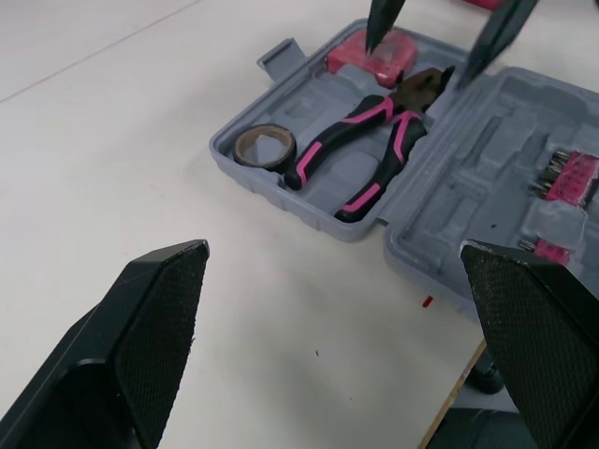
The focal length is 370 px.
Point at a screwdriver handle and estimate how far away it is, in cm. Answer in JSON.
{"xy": [372, 112], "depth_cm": 25.4}
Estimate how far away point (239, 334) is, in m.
0.19
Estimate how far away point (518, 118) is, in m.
0.26
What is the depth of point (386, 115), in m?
0.26
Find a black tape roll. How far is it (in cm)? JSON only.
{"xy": [246, 139], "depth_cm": 25.8}
